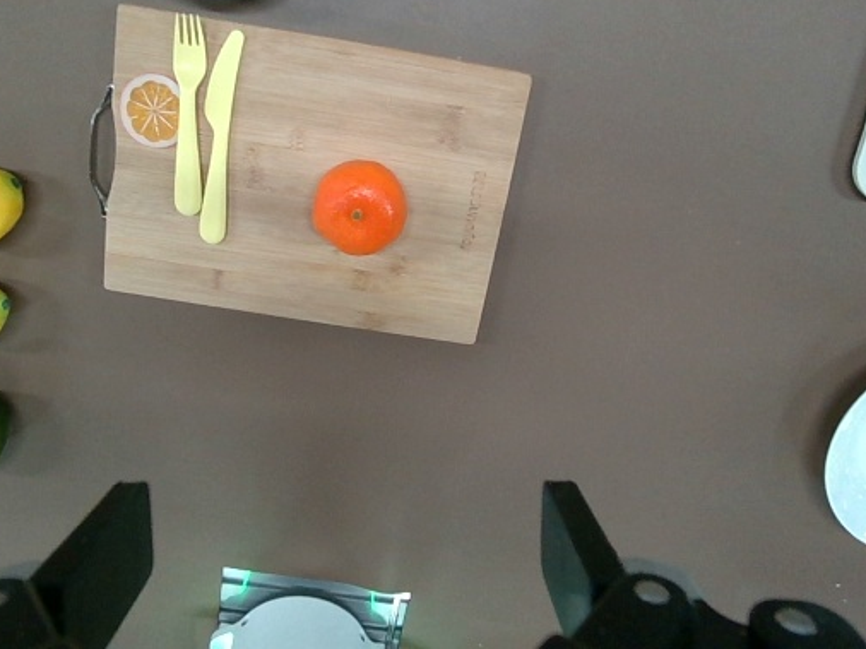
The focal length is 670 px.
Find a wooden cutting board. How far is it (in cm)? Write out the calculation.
Location: (322, 101)
Edge pixels: (117, 147), (503, 207)
Span in the image = sqrt((503 - 117)**2 + (207 - 147)**2) = 391 px
Physical span ~ 31.9 cm
Distance from the camera = focal length * physical span / span in the image = 670 * 31.9 / 391 = 54.7 cm
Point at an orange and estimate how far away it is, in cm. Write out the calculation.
Location: (360, 204)
Edge pixels: (360, 160), (360, 254)
Span in the image = 254 - 160 = 94 px
Physical span ~ 7.4 cm
Distance from the camera = focal length * physical span / span in the image = 670 * 7.4 / 94 = 52.7 cm
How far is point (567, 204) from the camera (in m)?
0.569
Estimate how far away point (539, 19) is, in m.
0.527
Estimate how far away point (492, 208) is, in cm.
56.0
